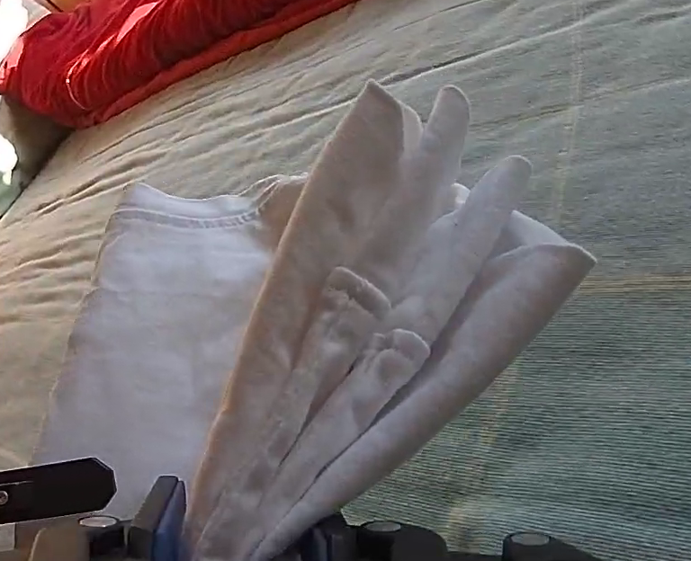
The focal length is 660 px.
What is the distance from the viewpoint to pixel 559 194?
0.342 metres

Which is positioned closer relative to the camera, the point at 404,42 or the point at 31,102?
the point at 404,42

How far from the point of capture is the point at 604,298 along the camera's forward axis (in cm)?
27.2

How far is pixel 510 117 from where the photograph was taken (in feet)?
1.386

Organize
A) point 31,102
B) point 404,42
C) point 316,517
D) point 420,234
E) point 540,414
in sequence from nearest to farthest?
1. point 316,517
2. point 420,234
3. point 540,414
4. point 404,42
5. point 31,102

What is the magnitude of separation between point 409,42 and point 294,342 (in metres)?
0.531

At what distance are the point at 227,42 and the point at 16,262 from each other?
0.444 m

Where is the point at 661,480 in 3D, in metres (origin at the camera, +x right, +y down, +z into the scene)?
(0.112, 0.065, 0.207)

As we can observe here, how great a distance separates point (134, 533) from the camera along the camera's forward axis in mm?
94

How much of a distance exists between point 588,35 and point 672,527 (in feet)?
1.157

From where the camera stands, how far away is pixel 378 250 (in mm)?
126

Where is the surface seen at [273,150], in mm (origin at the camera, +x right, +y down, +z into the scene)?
(-65, -120, 611)

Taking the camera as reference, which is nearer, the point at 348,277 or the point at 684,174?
the point at 348,277

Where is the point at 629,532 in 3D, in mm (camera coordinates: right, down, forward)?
(98, 81, 200)

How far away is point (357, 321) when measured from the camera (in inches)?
4.69

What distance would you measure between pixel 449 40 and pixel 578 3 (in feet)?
0.411

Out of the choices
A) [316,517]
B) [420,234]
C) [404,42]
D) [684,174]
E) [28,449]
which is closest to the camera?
[316,517]

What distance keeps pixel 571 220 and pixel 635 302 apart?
0.236 feet

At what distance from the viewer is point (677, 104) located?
33.4cm

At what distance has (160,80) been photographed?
103.2cm

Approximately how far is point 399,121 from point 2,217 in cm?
124.8

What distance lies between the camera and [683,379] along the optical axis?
0.226 meters

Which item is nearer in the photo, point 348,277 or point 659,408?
point 348,277
